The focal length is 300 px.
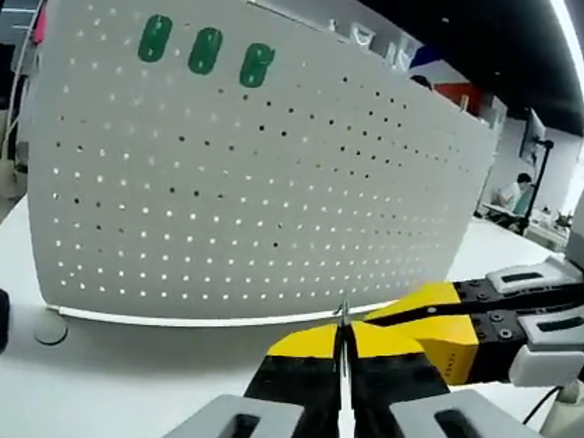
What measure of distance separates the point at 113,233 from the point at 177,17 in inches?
8.58

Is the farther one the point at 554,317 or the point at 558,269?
the point at 558,269

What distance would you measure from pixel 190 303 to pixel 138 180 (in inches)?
6.33

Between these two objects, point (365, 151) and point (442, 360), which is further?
point (365, 151)

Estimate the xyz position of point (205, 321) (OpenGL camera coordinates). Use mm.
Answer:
(-118, -137, -368)

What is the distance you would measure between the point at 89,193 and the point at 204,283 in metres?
0.166

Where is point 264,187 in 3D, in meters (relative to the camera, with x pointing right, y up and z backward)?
(-0.030, 0.033, -0.318)

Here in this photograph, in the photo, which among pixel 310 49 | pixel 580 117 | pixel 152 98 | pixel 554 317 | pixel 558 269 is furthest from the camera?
pixel 580 117

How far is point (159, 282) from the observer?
1.027 ft

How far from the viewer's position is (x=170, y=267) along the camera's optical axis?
0.311 m

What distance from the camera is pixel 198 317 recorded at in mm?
353

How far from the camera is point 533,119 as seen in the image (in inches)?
57.05

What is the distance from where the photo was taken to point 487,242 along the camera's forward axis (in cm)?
115.9

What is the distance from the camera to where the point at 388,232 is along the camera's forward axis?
433 mm

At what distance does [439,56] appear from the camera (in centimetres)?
339.7

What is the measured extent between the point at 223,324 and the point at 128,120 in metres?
0.273

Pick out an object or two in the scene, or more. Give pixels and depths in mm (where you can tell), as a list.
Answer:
- white bench (101, 387)
- white perforated mounting plate (254, 191): 316 mm
- tabletop (73, 401)

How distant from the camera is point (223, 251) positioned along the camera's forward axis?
1.083ft
